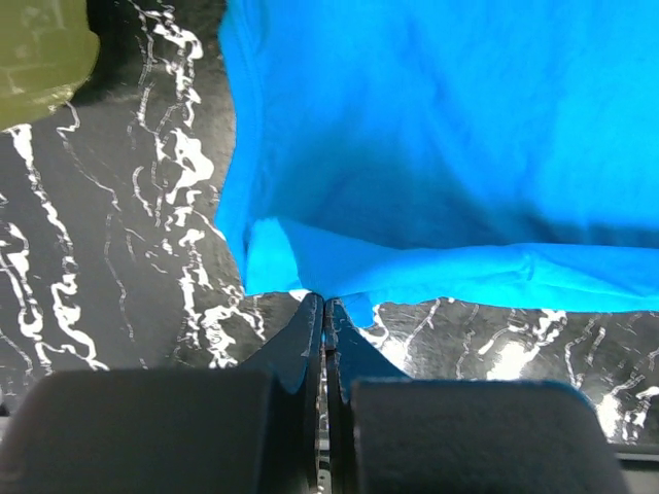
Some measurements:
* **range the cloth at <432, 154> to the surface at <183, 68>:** 0.18 m
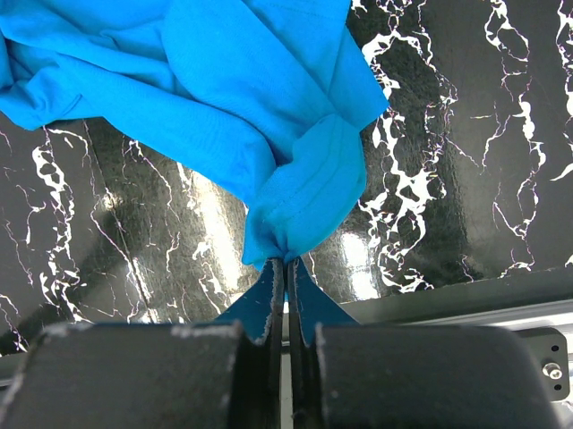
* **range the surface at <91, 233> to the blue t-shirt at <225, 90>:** 0.20 m
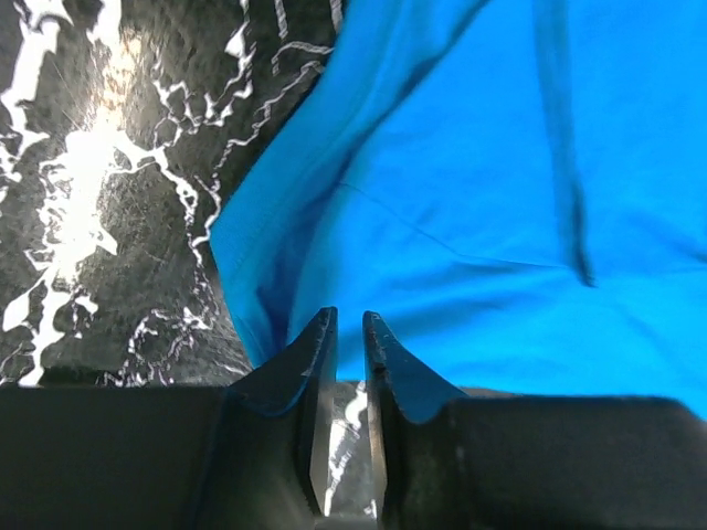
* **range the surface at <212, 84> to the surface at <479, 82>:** 0.09 m
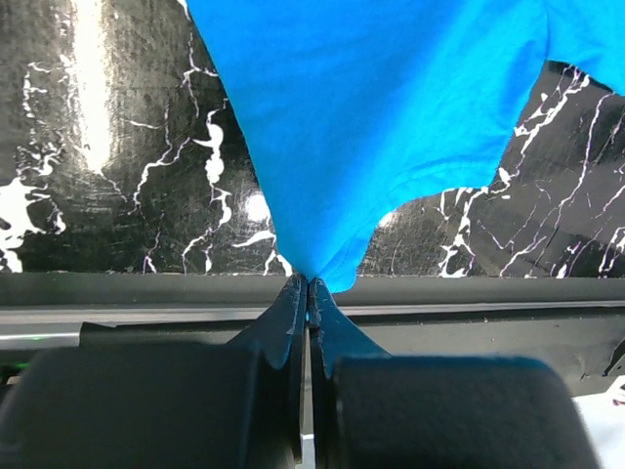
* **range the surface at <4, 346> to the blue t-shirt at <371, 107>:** 0.23 m
